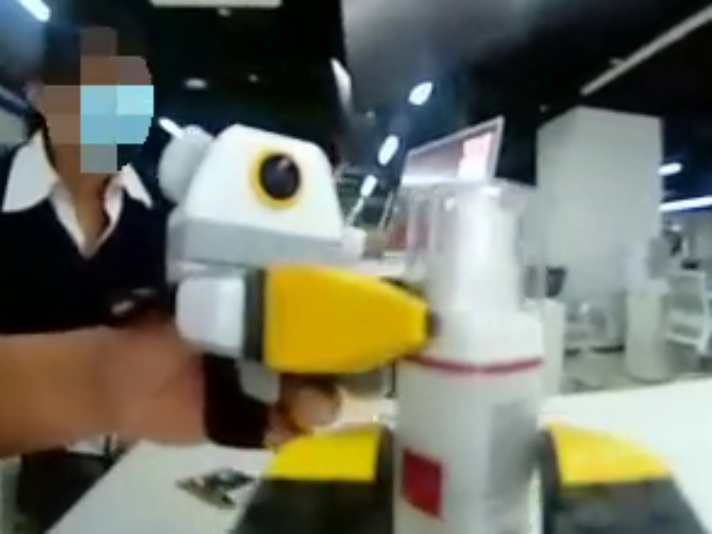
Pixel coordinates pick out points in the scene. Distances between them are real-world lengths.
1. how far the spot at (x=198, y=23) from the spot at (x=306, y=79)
1.37 metres
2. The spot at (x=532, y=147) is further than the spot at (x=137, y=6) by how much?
2.10 metres
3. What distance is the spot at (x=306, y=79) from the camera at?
4.74 metres
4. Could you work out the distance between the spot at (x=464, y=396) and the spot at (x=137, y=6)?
4.18 metres
